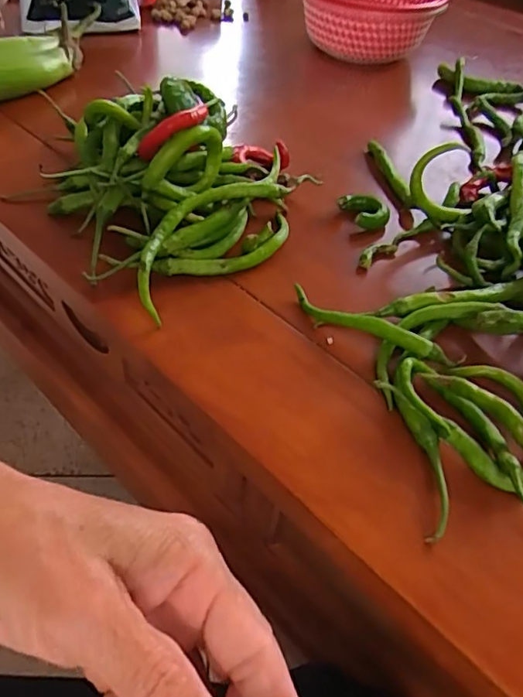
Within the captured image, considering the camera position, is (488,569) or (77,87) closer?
(488,569)

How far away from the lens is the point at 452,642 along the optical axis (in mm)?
249

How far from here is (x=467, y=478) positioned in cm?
30.1

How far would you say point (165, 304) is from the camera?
1.210 feet

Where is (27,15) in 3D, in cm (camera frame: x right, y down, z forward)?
(-29.0, -41.2, 67.1)

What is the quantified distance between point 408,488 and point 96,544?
0.566 feet

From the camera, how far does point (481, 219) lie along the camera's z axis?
41.4 cm

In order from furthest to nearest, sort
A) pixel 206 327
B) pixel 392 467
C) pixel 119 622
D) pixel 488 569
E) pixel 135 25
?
pixel 135 25, pixel 206 327, pixel 392 467, pixel 488 569, pixel 119 622

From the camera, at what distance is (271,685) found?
18.5cm

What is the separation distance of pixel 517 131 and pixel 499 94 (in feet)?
0.370

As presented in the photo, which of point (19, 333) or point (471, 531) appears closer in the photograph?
point (471, 531)

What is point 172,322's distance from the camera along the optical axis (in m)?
0.359

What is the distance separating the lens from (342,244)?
431 millimetres

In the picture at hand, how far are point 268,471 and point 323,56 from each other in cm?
60.2

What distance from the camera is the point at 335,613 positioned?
43.4cm

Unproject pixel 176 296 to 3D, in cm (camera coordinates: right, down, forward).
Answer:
(-5.7, -3.5, 37.5)

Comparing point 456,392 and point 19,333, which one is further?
point 19,333

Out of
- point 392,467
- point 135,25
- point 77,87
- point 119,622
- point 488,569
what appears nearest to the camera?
point 119,622

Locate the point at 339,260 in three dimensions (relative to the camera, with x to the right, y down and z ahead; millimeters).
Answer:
(58, -66, 417)

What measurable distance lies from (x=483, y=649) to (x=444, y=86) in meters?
0.620

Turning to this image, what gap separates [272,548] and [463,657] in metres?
0.221

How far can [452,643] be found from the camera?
0.249 metres

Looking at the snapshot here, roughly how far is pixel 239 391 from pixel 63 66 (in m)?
0.451
